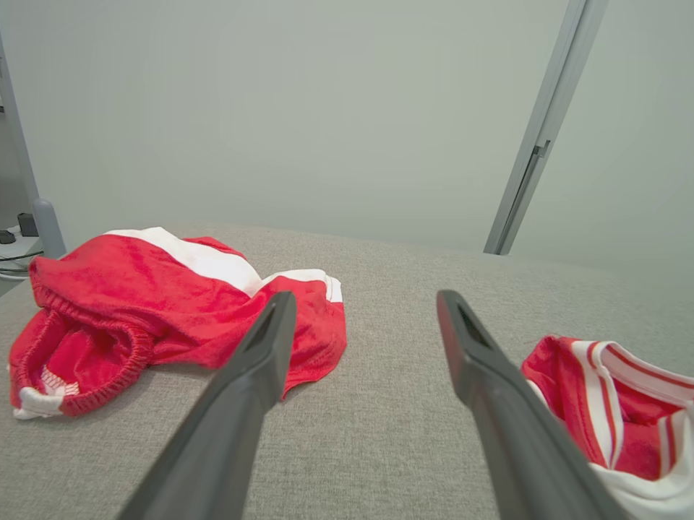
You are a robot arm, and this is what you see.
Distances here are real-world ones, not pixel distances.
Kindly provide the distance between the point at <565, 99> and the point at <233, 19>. 0.622 metres or so.
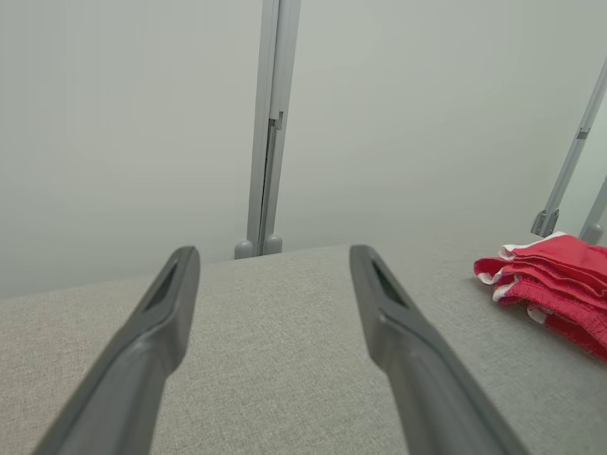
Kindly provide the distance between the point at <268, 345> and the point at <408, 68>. 0.678 metres or so.
